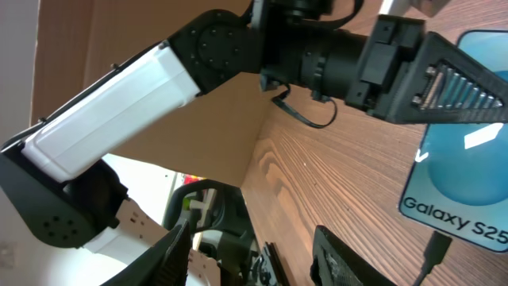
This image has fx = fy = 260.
[request] Seen from the camera, would moving rightward make the gripper's sideways miss of the turquoise phone at pixel (464, 168) worse?
[reply] no
[request] A scanner reads this picture one horizontal line at a time, beginning with the bottom line. Which of the charger at pixel (435, 252) or the turquoise phone at pixel (464, 168) does it reach first?
[reply] the charger
